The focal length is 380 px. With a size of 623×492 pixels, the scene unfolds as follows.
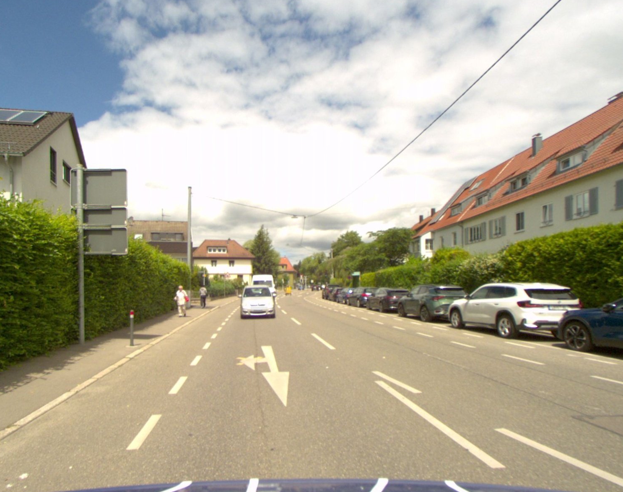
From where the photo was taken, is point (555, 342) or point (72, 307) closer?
point (72, 307)

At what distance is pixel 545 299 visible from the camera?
36.6ft

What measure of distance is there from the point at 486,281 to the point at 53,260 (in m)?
17.9

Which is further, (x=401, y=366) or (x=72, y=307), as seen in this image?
(x=72, y=307)

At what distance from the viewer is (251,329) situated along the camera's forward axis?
554 inches

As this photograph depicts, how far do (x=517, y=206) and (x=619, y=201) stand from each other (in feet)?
28.4

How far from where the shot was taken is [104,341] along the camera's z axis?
1025 cm

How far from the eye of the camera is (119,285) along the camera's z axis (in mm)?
11686

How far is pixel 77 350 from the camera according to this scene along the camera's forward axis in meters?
8.67

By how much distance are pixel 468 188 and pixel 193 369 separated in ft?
152

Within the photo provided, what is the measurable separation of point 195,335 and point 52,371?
6065 millimetres

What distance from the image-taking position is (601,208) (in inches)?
972

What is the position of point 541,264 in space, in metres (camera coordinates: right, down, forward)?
(8.55, 0.81, 16.14)

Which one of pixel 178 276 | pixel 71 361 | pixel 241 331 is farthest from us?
pixel 178 276

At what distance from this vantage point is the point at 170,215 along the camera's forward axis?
51400mm

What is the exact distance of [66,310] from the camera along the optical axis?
8.18 metres

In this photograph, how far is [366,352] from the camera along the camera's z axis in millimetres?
9404

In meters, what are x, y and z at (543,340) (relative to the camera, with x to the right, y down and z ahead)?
(6.84, 2.93, 12.51)

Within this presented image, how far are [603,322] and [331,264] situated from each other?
48419mm

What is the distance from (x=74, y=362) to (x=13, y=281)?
2.44m

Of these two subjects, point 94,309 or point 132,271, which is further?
point 132,271

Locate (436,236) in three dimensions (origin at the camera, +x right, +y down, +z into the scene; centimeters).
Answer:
(1352, -77, 4602)

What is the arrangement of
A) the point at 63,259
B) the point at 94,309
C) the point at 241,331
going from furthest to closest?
1. the point at 241,331
2. the point at 94,309
3. the point at 63,259
